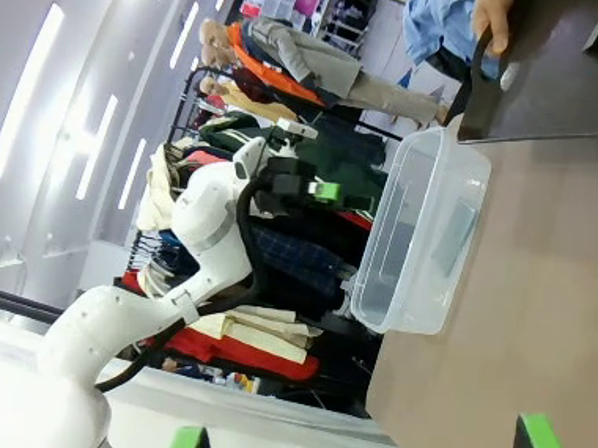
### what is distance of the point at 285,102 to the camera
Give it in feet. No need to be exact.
12 ft

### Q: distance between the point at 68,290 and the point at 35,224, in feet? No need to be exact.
6 ft

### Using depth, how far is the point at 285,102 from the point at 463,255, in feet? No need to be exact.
10 ft

